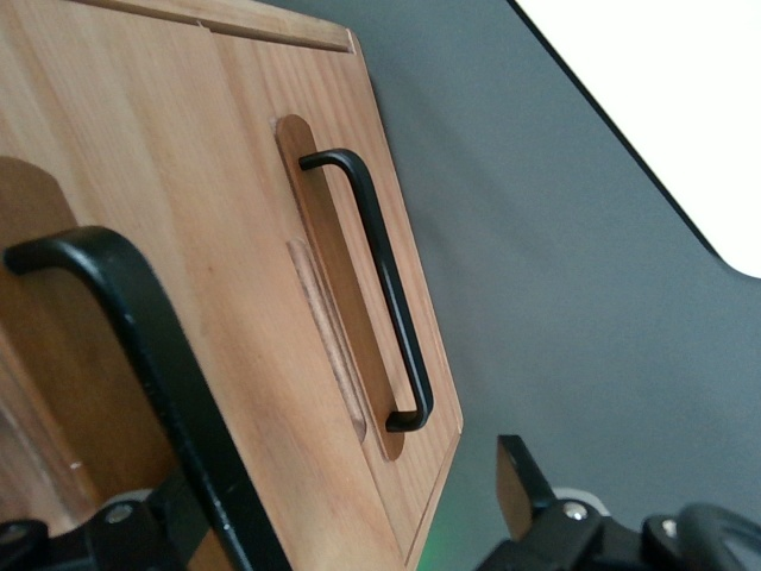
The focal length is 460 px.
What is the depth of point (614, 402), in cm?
36.1
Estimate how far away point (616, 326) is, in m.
0.338
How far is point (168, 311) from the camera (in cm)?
11.0
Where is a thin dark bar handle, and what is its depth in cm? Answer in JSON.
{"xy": [93, 252], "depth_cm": 10.1}
